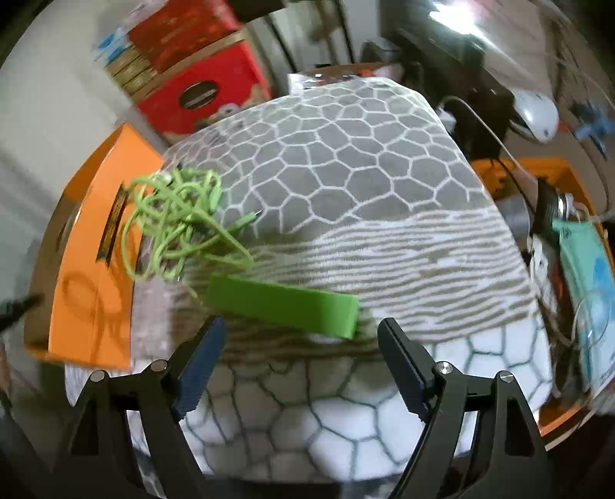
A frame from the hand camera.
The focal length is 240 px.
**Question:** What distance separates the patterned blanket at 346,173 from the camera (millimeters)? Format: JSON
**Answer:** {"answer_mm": 187}

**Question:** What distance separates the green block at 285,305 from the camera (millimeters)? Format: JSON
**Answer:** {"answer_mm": 132}

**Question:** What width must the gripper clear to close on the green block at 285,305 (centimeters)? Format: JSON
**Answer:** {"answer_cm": 2.4}

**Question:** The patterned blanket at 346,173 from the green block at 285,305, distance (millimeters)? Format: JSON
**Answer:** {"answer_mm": 121}

